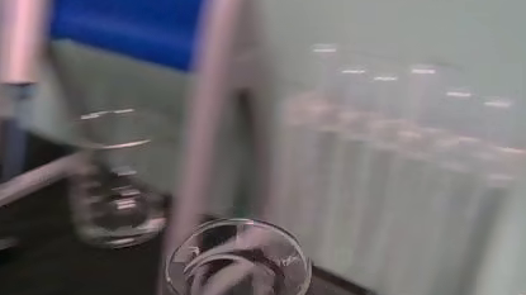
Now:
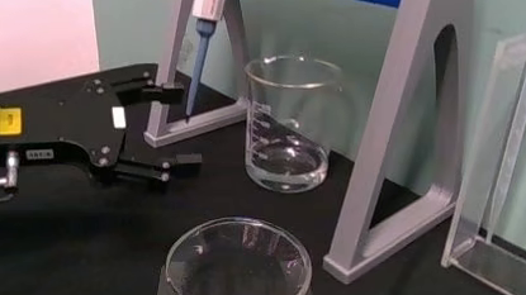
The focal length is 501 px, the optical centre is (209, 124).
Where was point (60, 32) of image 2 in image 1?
out of view
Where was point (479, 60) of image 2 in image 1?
[282, 110]
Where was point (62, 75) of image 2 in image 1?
out of view
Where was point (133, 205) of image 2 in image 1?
out of view
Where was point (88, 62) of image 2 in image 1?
out of view
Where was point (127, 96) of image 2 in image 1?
out of view
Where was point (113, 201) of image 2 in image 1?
out of view
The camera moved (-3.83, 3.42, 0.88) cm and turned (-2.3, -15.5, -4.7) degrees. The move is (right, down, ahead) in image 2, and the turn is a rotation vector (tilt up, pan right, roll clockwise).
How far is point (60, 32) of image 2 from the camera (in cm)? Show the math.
Same point in image 1: out of view, so can't triangulate
Depth ≈ 108.0 cm
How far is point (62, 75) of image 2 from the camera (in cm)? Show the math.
Same point in image 1: out of view, so can't triangulate
Depth ≈ 112.2 cm
